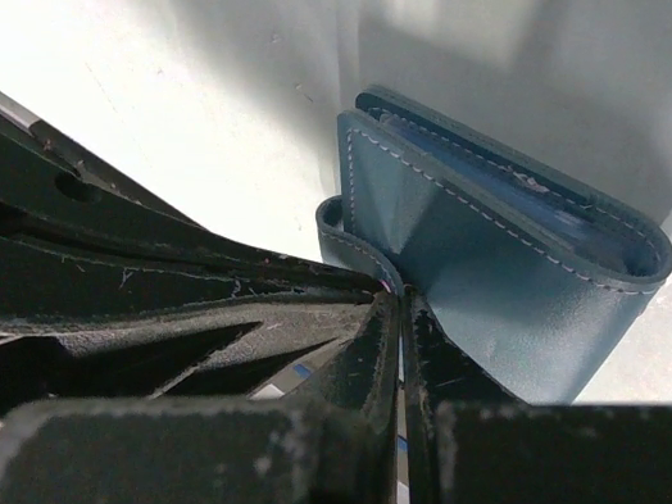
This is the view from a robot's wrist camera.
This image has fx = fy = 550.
(1) Is the blue card holder at 537,262 located on the left relative to the gripper in this image?
Solution: nope
